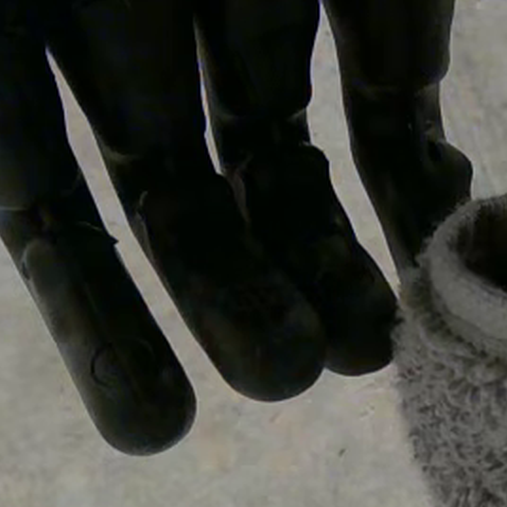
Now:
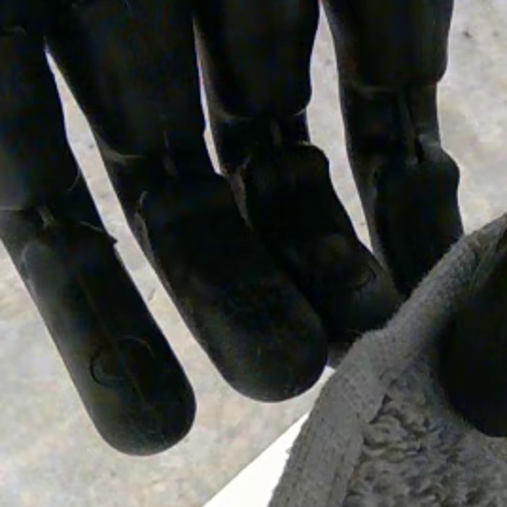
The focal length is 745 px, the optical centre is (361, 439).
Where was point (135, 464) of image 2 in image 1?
out of view
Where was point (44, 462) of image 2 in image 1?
out of view
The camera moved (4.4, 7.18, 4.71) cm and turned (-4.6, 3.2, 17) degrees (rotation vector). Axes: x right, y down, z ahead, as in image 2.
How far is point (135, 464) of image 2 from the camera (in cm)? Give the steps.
Same point in image 1: out of view, so can't triangulate
Depth by eye ~ 57.5 cm
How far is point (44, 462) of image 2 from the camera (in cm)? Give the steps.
Same point in image 1: out of view, so can't triangulate
Depth by eye ~ 55.5 cm
